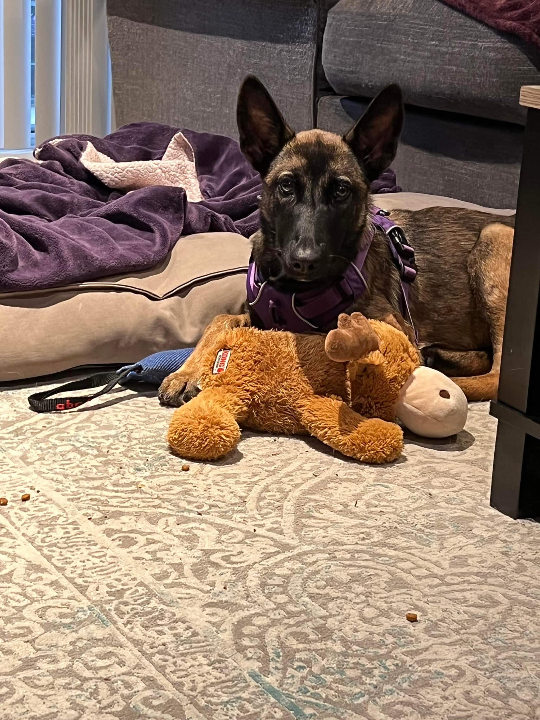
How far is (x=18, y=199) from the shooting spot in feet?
9.71

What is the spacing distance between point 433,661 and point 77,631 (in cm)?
59

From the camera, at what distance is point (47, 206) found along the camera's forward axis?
3057 mm

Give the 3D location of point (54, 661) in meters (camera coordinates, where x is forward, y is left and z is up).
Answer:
(1.36, 0.34, -0.47)

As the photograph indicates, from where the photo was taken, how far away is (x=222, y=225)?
10.2ft

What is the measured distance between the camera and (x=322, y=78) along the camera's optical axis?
4285 millimetres

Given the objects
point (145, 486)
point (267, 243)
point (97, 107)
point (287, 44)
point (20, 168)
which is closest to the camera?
point (145, 486)

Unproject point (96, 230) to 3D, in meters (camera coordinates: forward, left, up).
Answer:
(2.79, 0.56, 0.42)

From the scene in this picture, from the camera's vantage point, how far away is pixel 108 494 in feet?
6.25

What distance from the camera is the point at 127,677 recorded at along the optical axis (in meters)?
1.33

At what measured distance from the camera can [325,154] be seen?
2.37m

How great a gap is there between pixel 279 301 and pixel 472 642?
1.23 meters

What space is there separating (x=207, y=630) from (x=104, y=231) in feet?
5.48

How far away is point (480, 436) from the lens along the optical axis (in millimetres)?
2330

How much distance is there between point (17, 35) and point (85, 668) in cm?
500

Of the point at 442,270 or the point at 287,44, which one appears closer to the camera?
the point at 442,270

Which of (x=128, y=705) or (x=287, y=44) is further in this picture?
(x=287, y=44)

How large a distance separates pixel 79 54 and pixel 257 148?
12.1ft

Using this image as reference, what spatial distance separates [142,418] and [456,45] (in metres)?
2.03

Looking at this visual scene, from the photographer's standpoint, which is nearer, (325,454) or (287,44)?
(325,454)

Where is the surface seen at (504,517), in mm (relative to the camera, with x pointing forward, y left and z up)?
(1886, -512, -344)

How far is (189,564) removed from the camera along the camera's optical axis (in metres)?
1.65

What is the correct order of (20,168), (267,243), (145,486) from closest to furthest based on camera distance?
(145,486)
(267,243)
(20,168)
